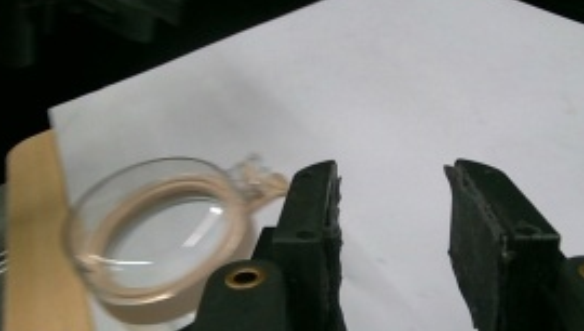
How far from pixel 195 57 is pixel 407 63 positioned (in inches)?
9.77

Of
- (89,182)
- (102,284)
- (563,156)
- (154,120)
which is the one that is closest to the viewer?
(102,284)

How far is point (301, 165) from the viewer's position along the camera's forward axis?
379 millimetres

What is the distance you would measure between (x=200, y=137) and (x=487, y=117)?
253mm

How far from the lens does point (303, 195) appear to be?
0.089 meters

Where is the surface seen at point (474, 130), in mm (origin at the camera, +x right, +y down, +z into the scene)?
(147, -28, 362)

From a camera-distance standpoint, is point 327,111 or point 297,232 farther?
point 327,111

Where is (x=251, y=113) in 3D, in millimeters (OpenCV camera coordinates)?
(-36, -49, 450)

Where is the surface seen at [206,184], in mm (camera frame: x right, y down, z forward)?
(-42, 10, 247)

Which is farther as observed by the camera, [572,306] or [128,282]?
[128,282]

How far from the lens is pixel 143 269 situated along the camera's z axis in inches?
8.60

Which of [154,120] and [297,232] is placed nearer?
[297,232]

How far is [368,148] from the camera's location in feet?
1.233

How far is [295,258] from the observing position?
73 mm

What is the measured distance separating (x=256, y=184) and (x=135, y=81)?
35.9 centimetres

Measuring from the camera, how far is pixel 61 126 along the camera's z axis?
50.8 centimetres

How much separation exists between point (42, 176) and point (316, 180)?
17.58 inches

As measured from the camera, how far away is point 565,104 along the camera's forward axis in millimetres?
360

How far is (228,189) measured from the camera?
0.782 ft

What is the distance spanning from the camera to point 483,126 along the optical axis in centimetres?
36.3

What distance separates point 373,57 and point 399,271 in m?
0.262

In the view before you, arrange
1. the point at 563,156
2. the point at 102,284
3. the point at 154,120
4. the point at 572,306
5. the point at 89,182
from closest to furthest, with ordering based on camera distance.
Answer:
the point at 572,306 → the point at 102,284 → the point at 563,156 → the point at 89,182 → the point at 154,120

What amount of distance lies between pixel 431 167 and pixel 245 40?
1.019 ft
